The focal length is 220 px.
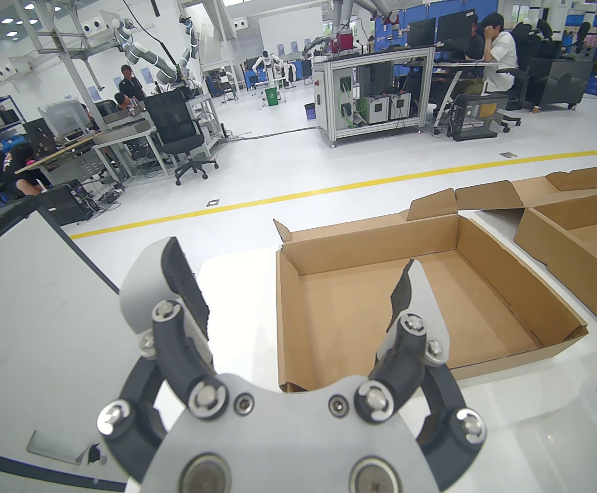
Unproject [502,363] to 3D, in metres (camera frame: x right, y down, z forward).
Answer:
(0.220, 0.118, 0.215)

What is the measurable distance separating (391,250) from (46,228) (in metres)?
0.641

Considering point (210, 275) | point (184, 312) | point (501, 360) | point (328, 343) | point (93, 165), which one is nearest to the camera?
point (184, 312)

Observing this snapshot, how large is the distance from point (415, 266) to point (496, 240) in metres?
0.302

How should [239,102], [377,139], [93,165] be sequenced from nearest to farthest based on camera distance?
1. [377,139]
2. [93,165]
3. [239,102]

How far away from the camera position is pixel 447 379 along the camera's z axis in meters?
0.074

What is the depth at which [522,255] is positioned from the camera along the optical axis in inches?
14.00

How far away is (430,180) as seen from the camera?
76.95 inches

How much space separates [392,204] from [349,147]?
140.7 cm

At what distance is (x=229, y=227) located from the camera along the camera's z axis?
6.452ft

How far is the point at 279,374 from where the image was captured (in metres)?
0.225

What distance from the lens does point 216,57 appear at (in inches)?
200.43

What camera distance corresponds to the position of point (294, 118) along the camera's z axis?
4.469 meters

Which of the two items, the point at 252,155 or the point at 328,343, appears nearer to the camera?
the point at 328,343

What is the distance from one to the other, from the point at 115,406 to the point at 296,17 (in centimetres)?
714.8

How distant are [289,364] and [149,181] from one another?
3.841 m

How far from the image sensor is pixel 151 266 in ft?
0.301

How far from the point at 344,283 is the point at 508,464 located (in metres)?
0.273

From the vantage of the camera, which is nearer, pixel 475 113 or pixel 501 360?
pixel 501 360

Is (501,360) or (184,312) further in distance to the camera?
(501,360)

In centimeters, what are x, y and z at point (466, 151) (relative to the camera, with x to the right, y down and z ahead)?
(185.0, -104.2, 226.0)

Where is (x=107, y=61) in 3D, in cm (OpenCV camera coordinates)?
(-318.0, -325.0, 348.7)

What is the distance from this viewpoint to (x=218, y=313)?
0.390 metres
